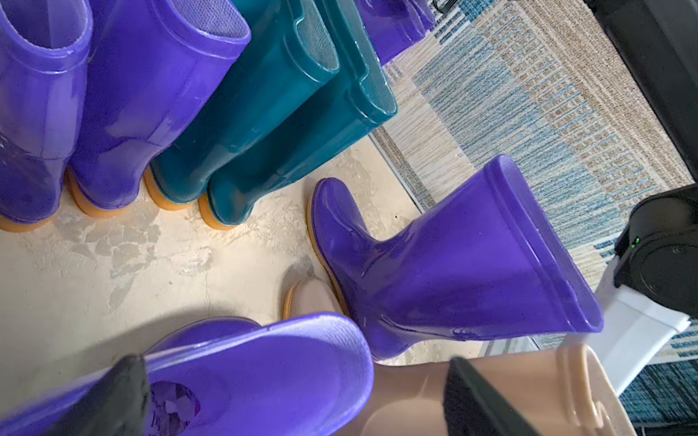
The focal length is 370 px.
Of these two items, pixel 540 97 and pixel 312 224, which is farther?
pixel 540 97

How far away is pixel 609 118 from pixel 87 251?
2.405 feet

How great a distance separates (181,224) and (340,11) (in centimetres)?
28.4

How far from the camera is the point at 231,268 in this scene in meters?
0.443

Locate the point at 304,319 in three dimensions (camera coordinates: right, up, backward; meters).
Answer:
(-0.020, -0.039, -0.161)

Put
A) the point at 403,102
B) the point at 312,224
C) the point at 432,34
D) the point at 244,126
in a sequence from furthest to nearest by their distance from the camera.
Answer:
the point at 403,102 → the point at 432,34 → the point at 312,224 → the point at 244,126

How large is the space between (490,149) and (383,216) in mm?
240

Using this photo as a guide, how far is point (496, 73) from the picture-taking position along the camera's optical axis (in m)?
0.673

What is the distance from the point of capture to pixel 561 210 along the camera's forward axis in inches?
28.08

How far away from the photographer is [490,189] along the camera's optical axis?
365 millimetres

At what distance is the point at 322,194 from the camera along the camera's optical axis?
555mm

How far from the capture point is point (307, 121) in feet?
1.011

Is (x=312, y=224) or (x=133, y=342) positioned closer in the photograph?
(x=133, y=342)

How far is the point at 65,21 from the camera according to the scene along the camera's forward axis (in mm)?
146

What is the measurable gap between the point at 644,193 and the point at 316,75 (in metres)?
0.607

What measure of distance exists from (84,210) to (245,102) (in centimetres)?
20.9

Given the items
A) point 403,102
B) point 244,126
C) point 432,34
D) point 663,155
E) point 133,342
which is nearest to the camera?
point 244,126

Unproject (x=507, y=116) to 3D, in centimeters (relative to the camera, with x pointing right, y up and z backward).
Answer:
(27.8, 17.5, -69.5)

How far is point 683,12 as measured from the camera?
28.9 cm

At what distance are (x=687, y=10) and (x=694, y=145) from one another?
0.096m

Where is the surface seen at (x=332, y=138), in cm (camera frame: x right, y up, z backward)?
(-1.5, 6.3, -30.4)

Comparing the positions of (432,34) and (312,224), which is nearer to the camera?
(312,224)

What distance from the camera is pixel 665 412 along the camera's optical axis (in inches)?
30.28
